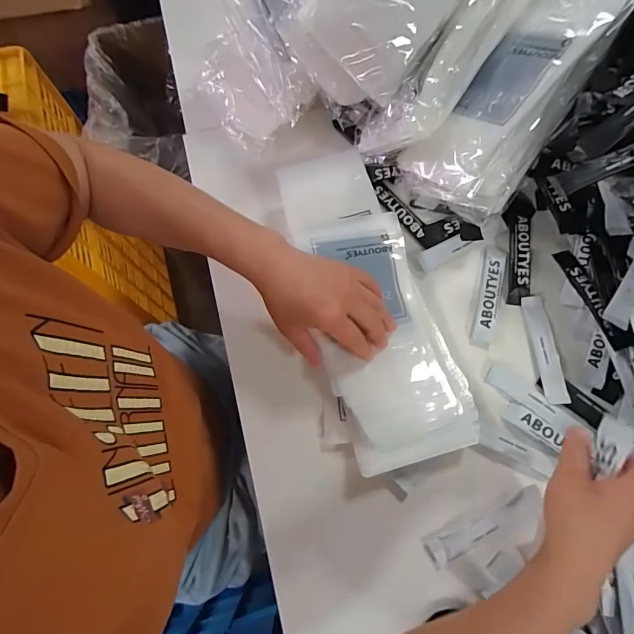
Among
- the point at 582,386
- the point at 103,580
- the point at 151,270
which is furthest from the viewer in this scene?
the point at 151,270

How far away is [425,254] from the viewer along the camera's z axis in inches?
18.69

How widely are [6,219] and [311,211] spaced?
285 mm

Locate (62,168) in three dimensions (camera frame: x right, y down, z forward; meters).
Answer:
(-0.196, -0.115, 0.313)

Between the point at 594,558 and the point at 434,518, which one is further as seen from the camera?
the point at 434,518

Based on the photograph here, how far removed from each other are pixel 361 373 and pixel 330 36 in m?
0.333

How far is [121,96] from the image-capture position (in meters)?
0.753

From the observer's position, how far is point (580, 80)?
428 mm

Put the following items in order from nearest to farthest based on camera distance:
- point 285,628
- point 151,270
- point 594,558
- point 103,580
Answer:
point 103,580
point 594,558
point 285,628
point 151,270

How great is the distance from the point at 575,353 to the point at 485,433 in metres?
0.140

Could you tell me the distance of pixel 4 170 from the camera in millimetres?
273

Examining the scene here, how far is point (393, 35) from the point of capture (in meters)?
0.391

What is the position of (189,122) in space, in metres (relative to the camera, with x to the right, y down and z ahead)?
(-0.164, -0.249, 0.521)

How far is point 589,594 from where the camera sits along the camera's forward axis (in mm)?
285

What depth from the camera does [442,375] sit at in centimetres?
42.0

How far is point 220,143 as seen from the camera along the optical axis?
0.519 m

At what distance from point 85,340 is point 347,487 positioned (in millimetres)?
282

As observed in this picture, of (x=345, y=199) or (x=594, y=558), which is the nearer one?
(x=594, y=558)

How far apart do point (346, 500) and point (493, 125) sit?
1.333ft

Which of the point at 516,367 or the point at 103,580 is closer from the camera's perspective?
the point at 103,580

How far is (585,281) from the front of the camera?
44.4cm

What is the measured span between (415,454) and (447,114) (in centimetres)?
34.2

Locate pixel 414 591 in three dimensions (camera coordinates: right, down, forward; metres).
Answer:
(0.093, 0.261, 0.386)
